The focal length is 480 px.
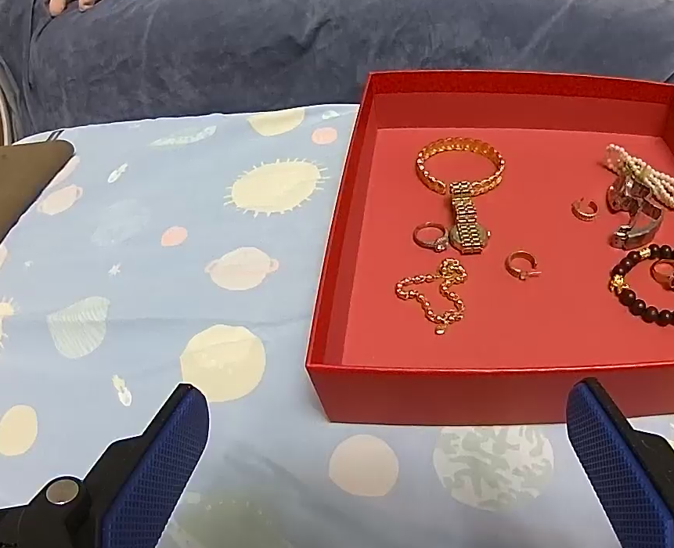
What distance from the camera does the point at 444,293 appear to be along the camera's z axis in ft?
0.812

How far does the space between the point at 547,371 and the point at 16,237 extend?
38.9cm

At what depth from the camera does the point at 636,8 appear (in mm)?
582

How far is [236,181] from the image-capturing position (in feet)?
1.109

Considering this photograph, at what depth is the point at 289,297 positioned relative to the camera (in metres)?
0.261

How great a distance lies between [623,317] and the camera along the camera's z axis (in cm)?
22.0

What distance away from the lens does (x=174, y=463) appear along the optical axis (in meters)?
0.087

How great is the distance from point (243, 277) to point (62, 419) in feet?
0.435

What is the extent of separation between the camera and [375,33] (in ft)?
2.329

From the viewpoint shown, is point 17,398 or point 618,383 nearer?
point 618,383

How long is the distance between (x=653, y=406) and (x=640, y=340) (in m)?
0.045

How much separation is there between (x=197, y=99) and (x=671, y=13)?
0.855 metres

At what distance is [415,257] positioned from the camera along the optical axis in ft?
0.878

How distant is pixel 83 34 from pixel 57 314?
2.716ft

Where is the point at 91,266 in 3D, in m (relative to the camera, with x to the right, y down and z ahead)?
(-0.166, -0.004, 0.298)

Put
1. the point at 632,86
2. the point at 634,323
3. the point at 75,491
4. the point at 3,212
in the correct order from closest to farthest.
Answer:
the point at 75,491 → the point at 634,323 → the point at 632,86 → the point at 3,212

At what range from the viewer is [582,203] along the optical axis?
0.278 meters

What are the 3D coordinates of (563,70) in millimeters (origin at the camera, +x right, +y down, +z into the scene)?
(352, -322, 659)

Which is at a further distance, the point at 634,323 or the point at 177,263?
the point at 177,263

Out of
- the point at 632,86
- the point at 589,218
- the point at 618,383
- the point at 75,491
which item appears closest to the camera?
the point at 75,491

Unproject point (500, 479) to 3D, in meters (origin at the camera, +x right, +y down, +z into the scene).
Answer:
(0.065, 0.086, 0.179)

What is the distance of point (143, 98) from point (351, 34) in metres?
0.433
